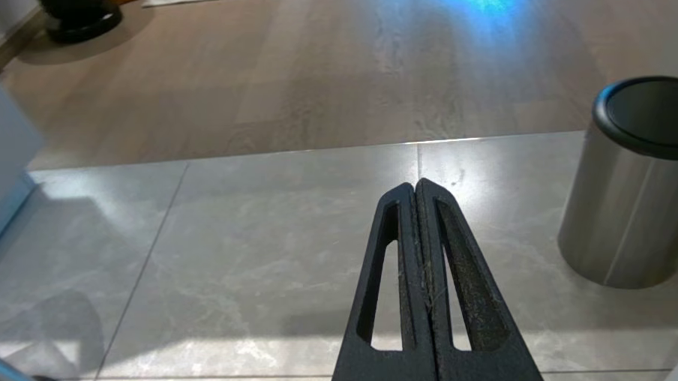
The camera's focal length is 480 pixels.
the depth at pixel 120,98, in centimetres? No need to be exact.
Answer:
~155 cm.
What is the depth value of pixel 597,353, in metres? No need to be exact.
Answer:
~0.73 m.
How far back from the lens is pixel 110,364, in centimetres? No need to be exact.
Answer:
~89 cm.
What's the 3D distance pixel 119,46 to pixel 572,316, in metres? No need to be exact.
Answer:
~1.71 m.
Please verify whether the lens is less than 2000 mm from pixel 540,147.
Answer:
Yes.
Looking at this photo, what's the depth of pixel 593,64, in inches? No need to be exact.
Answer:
~50 in.
